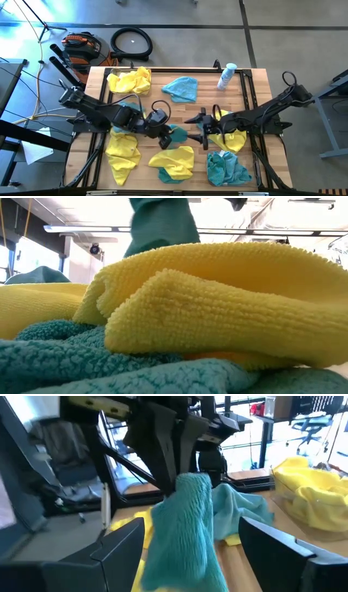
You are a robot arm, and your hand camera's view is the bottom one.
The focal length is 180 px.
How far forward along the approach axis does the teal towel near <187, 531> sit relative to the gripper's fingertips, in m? approximately 0.010 m
